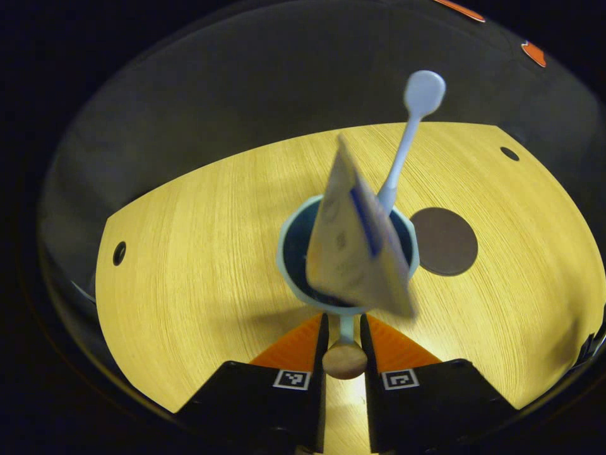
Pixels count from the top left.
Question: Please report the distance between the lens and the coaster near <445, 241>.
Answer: about 20.4 cm

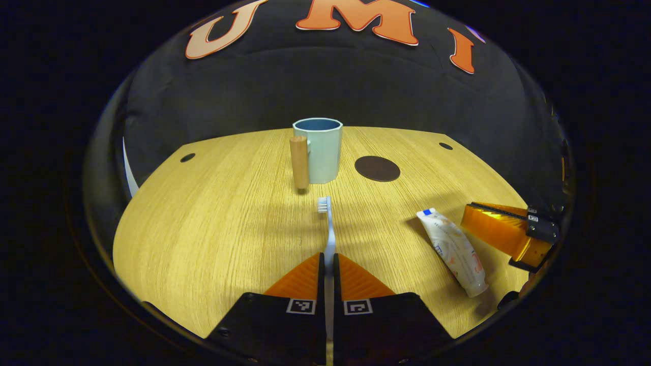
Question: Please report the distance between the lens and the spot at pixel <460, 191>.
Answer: about 26.7 cm

